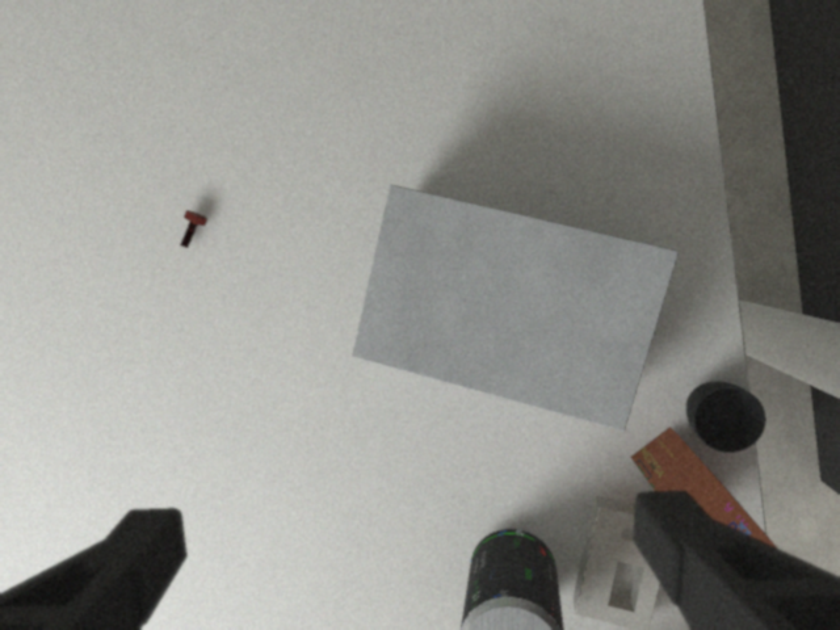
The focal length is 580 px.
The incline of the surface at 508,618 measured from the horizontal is 0 deg.
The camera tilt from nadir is 12 deg.
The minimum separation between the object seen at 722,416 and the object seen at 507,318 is 6 centimeters.
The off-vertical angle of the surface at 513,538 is 0 deg.
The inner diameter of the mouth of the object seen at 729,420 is 5 centimeters.
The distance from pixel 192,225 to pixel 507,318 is 29 centimeters.
